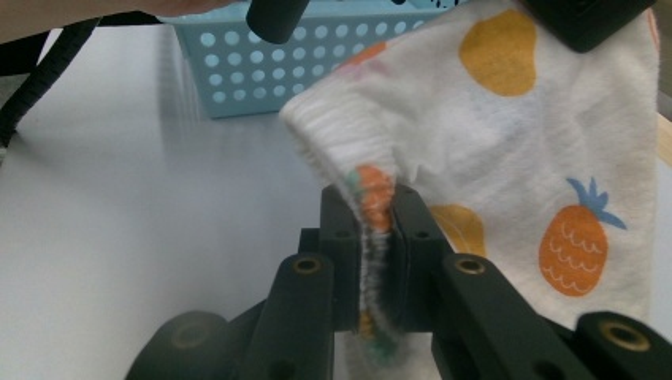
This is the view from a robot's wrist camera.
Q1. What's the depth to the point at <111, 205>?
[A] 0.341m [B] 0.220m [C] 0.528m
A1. B

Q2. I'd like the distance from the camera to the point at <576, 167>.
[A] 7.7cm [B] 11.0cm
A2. B

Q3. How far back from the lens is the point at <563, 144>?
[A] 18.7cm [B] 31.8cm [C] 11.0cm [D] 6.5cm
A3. C

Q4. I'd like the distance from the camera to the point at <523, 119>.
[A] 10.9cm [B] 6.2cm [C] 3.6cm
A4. A

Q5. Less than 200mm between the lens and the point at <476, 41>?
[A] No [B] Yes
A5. B

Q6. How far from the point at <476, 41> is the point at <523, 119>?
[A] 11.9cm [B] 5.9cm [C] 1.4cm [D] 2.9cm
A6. D

